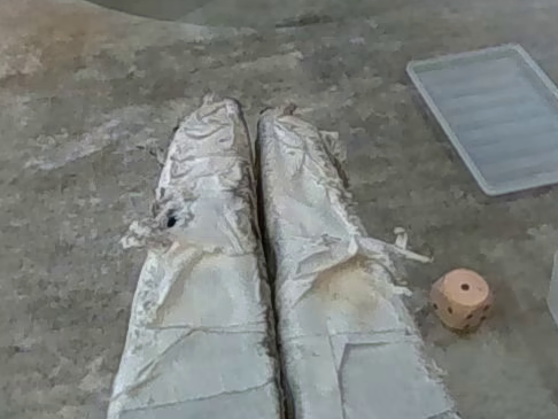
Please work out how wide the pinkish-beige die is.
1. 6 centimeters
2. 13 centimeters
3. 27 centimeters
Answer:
1
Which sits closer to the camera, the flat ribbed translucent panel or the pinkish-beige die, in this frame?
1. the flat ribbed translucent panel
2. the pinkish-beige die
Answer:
2
